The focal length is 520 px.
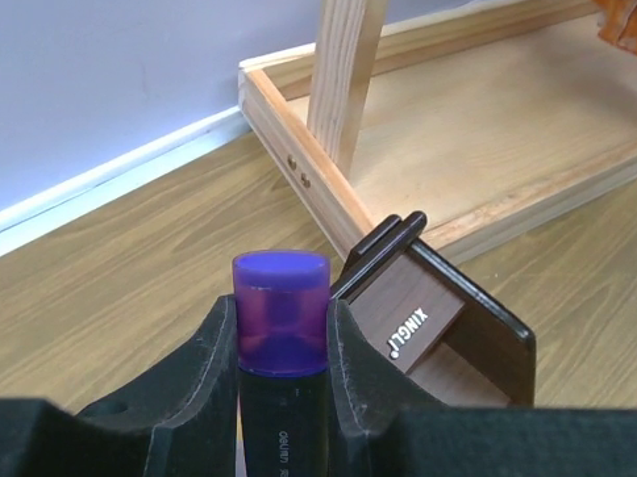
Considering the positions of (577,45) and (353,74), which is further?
(577,45)

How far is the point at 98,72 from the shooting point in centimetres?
37.9

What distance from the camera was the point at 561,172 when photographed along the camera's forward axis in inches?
16.45

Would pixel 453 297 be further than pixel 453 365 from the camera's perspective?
No

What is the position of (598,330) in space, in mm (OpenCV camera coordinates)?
(215, 71, 397)

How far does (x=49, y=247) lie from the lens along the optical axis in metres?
0.381

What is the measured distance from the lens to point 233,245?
40.3 cm

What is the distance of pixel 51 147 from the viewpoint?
393mm

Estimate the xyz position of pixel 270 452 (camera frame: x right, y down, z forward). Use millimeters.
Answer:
(-13, 58, 139)

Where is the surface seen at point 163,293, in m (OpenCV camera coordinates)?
(-0.112, 0.040, 0.371)

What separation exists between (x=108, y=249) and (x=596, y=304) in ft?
1.262

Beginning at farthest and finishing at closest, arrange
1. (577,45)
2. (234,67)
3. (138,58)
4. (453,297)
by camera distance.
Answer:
(577,45) → (234,67) → (138,58) → (453,297)

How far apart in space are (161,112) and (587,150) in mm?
407

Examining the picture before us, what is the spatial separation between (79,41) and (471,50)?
41.5 cm

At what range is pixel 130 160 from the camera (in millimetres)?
444

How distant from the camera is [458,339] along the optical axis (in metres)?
0.266

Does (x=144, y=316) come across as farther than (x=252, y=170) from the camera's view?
No

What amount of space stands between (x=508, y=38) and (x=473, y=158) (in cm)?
21.5

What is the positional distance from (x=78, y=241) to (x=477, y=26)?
1.508 ft

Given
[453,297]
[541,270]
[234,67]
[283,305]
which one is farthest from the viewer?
[234,67]

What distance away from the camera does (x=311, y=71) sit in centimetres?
48.2

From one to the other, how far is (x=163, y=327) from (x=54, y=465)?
329 mm

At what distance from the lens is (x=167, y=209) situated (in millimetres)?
415
